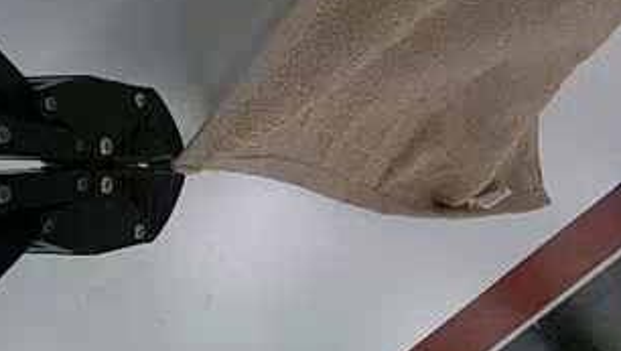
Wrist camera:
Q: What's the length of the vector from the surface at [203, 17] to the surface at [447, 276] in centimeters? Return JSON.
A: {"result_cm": 32.3}
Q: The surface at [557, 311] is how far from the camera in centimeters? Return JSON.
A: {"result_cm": 274.9}
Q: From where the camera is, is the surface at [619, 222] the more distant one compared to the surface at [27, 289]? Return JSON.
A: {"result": true}
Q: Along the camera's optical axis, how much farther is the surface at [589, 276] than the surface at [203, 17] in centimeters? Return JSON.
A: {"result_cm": 236.0}
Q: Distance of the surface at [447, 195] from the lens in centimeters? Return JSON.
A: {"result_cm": 37.1}
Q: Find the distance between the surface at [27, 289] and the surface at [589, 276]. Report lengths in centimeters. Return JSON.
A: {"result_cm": 305.2}
